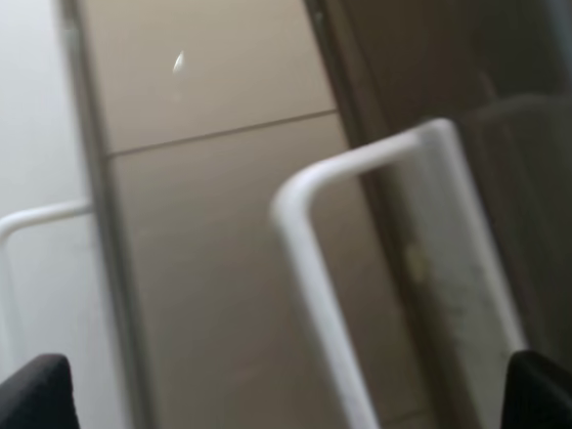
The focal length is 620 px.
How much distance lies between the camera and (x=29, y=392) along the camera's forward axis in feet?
0.31

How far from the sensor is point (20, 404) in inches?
3.64

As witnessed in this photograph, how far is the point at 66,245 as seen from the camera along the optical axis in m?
0.32

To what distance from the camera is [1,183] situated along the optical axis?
12.32 inches

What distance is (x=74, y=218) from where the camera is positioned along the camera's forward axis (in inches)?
12.68

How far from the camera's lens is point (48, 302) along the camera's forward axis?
319 millimetres

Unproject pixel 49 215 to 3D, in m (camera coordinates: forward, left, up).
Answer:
(0.318, 0.121, -0.001)

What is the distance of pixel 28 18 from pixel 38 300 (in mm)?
143

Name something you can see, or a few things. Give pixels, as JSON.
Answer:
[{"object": "scuffed handle", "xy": [317, 282]}]

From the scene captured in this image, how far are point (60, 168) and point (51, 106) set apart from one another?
0.03 m

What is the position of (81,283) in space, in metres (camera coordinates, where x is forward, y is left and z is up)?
(0.323, 0.106, -0.036)

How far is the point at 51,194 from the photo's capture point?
0.32 metres

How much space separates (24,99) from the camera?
315 millimetres

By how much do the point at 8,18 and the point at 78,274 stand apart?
13.3 centimetres
